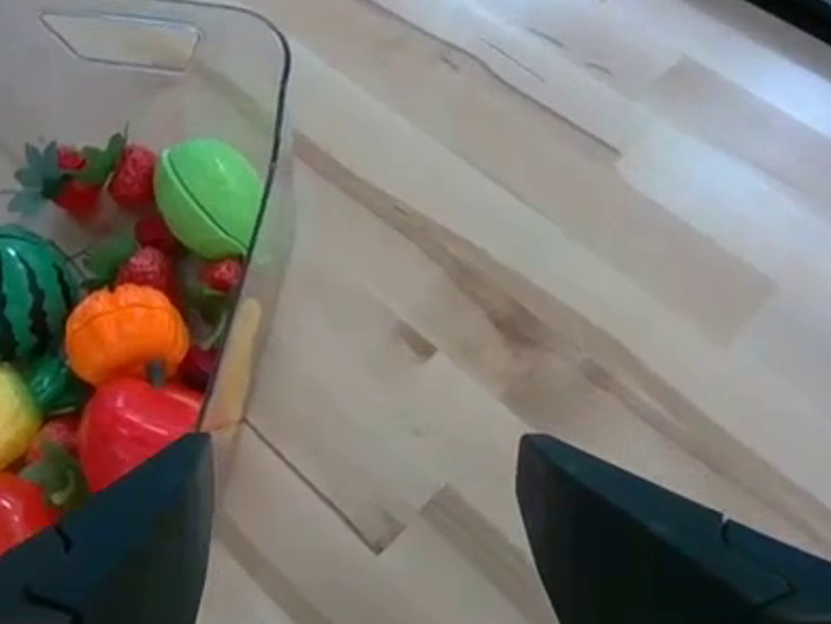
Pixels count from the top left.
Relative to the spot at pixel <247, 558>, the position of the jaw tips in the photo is higher.
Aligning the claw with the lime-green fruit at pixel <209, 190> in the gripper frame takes 61 mm left and 9 mm up.
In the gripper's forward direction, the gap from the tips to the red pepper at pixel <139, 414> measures 145 mm.
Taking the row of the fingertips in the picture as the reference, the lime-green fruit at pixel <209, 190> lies above it.
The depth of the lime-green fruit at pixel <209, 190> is 317 mm.
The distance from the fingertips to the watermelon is 240 mm.
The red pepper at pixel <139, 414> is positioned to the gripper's left.
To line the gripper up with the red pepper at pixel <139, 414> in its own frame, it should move 80 mm left and 65 mm down.
